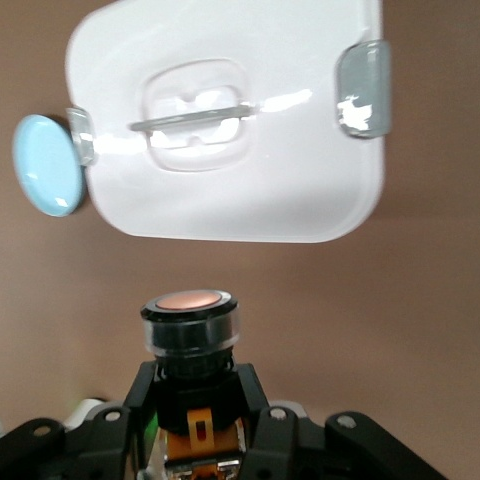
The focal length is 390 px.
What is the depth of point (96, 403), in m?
0.884
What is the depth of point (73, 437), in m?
0.114
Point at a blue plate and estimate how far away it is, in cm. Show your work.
Position in the image: (45, 155)
Edges: (30, 115), (63, 215)
Size in the image = sqrt((63 - 30)^2 + (215 - 115)^2) = 105 px
Actual size ≈ 18.7 cm
Depth = focal length * actual size / size in the image = 390 * 18.7 / 105 = 69.5 cm
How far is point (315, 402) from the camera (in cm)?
57.8
